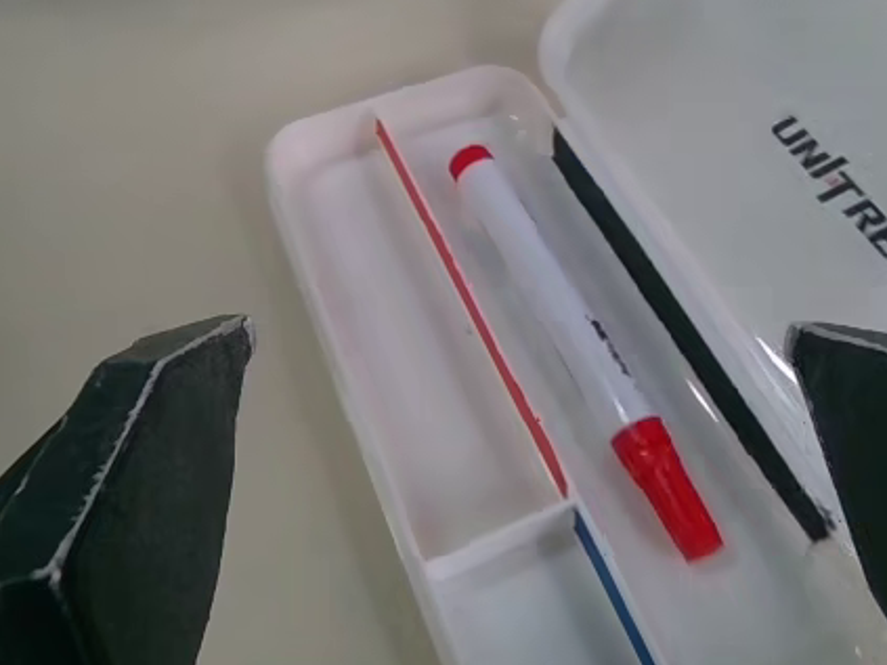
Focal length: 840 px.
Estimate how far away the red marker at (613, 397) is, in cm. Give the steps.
Real size ≈ 12.3 cm
Edge pixels: (461, 152), (710, 553)
Size in pixels = √((710 − 461)² + (553 − 152)²) = 472 px
Depth = focal length × real size ÷ size in pixels = 840 × 12.3 ÷ 472 = 21.9 cm
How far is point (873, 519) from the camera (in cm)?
8.6
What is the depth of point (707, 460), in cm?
19.8
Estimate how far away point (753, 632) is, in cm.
17.8
